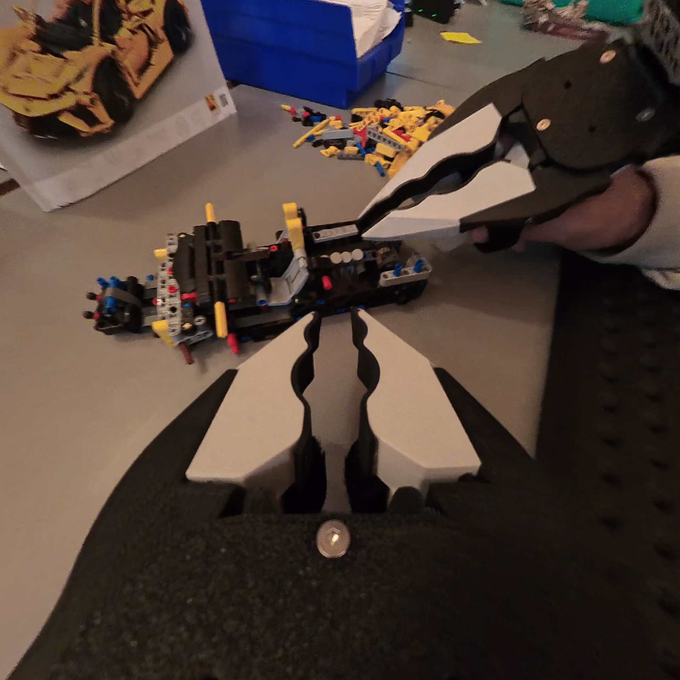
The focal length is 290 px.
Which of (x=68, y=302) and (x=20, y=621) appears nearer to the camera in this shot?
(x=20, y=621)

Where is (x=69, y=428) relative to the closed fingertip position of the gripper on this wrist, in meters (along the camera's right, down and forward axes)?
(-0.159, 0.066, 0.015)

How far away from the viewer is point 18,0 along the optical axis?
205 millimetres

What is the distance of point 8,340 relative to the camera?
7.69 inches

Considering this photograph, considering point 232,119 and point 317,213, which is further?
point 232,119

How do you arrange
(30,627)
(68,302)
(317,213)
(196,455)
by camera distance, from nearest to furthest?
1. (196,455)
2. (30,627)
3. (68,302)
4. (317,213)

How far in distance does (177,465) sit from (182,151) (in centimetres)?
39.6

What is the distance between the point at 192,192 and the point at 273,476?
1.062ft

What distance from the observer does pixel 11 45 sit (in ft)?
0.683

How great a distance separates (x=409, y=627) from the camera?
0.041 meters

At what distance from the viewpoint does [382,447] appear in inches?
2.76

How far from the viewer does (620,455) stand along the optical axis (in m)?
0.155

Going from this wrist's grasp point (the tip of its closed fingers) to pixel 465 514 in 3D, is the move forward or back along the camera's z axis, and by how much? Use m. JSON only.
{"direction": "back", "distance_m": 0.096}

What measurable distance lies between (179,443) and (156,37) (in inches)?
16.76

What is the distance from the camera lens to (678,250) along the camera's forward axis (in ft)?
0.641

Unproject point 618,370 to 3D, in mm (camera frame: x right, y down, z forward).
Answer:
(180, 20, 184)

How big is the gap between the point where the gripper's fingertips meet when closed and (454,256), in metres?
0.166

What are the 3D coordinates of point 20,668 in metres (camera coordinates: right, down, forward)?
(-0.045, 0.046, 0.040)

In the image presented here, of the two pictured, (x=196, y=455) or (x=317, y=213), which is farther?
(x=317, y=213)

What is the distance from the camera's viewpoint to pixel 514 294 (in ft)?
0.796

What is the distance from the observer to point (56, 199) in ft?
0.865

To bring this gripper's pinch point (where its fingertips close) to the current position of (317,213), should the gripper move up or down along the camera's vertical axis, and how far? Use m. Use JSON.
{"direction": "up", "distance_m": 0.113}

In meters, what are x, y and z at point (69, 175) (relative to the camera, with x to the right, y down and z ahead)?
(-0.249, -0.152, 0.263)

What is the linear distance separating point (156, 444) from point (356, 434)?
0.123 m

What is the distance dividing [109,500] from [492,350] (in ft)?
0.732

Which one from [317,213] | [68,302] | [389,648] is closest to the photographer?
[389,648]

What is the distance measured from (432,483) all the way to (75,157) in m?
0.386
